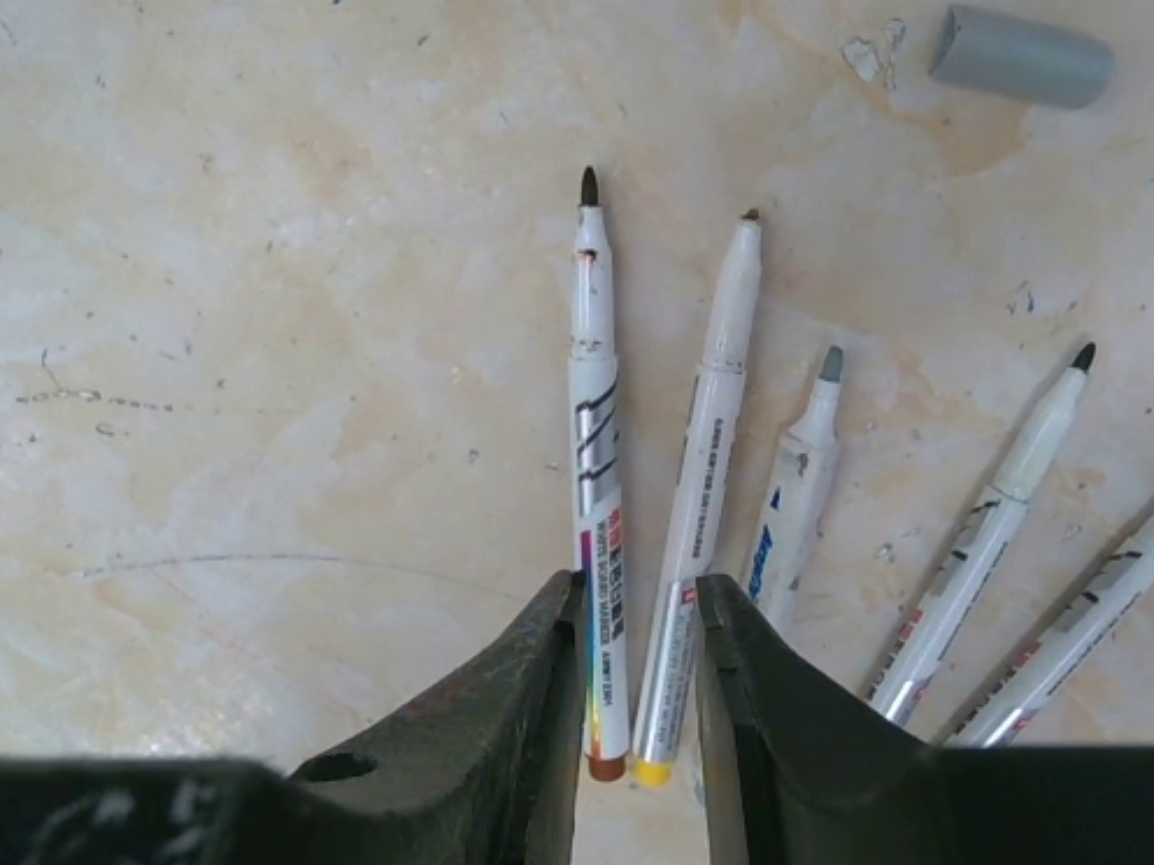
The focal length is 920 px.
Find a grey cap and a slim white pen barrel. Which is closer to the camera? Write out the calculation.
Grey cap: at (1031, 61), depth ≈ 16.1 cm
Slim white pen barrel: at (1141, 561), depth ≈ 19.5 cm
Comparison: 16.1 < 19.5
Answer: grey cap
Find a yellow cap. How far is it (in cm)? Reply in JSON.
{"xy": [654, 775], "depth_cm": 20.9}
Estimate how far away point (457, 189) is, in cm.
17.7
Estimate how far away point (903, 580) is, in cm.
20.5
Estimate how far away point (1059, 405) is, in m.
0.19
